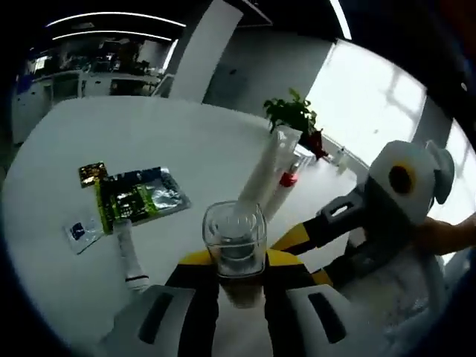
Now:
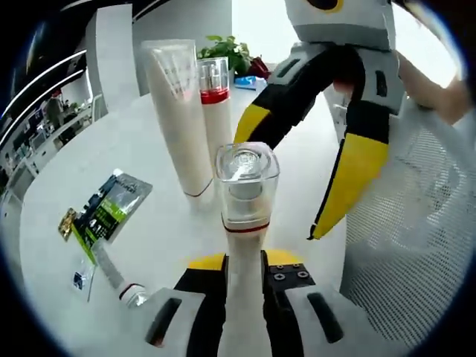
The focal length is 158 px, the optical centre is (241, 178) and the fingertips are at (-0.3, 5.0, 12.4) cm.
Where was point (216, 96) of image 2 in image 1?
[289, 182]
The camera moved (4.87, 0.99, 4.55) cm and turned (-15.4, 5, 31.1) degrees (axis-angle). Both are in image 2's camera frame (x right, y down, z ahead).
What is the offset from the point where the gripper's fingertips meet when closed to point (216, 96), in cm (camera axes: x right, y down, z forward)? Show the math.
In image 1: (289, 182)
Lens distortion: too large to triangulate
Depth ≈ 14.1 cm
Right of the camera ≈ -2.4 cm
Down from the camera ≈ -8.2 cm
Offset = (right, down, depth) - fingertips = (-2.4, -8.2, 14.1) - (-0.3, 5.0, 12.4) = (-2.1, -13.2, 1.7) cm
Between the fingers? no
